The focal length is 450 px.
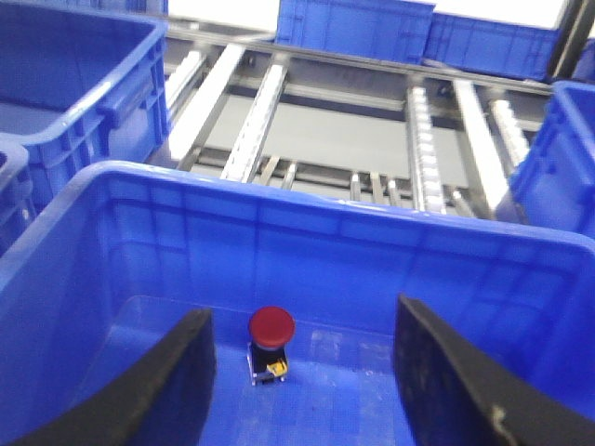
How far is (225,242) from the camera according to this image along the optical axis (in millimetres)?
403

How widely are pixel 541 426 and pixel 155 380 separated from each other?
0.201ft

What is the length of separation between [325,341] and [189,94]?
2.009 ft

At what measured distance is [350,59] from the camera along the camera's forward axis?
37.46 inches

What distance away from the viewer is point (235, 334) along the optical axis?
1.460 feet

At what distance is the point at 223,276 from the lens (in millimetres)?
433

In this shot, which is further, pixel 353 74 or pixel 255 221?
pixel 353 74

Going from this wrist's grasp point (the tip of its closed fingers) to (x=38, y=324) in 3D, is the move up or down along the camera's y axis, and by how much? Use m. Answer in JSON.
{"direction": "down", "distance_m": 0.045}

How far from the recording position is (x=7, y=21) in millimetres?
636

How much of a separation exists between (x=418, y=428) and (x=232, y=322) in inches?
14.62

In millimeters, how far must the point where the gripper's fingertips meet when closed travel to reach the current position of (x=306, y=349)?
340

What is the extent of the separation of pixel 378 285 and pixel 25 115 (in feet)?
1.96

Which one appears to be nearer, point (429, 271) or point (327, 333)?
point (429, 271)

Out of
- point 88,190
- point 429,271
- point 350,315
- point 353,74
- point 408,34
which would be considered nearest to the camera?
point 88,190

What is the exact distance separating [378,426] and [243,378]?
0.13 meters

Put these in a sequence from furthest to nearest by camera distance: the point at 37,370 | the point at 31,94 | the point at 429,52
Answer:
the point at 429,52
the point at 31,94
the point at 37,370

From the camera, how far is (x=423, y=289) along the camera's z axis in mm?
409

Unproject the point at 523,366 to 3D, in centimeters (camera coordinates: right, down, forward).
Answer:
(20.8, 14.3, 42.8)

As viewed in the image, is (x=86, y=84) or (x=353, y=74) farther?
(x=353, y=74)

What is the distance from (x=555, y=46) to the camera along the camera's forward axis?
5.181 ft

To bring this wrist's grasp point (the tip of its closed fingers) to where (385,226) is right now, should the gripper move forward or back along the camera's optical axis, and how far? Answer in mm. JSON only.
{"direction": "forward", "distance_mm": 250}

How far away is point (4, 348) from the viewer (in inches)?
11.23

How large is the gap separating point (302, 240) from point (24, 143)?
242 mm

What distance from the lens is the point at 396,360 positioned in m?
0.12

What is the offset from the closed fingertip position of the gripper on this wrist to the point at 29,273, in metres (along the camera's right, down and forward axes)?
(-0.179, 0.008, 0.184)

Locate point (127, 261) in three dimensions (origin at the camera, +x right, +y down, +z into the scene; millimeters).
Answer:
(-164, 46, 434)

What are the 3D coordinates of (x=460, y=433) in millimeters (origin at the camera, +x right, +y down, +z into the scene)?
(26, 36, 75)
